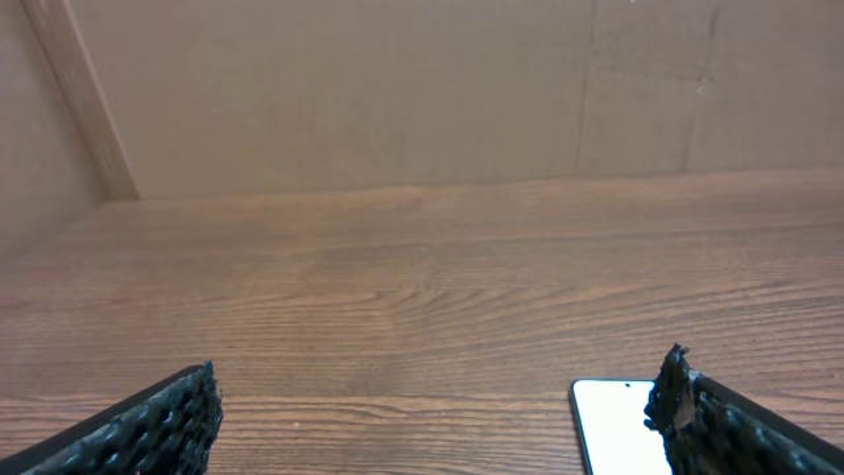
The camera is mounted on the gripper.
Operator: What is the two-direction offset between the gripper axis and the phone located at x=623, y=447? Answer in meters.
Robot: right 0.120 meters, down 0.151 meters
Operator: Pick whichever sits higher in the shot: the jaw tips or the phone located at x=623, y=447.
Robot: the jaw tips
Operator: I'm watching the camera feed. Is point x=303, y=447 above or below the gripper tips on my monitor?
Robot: below
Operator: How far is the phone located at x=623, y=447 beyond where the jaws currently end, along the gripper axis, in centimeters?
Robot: around 10.2 centimeters
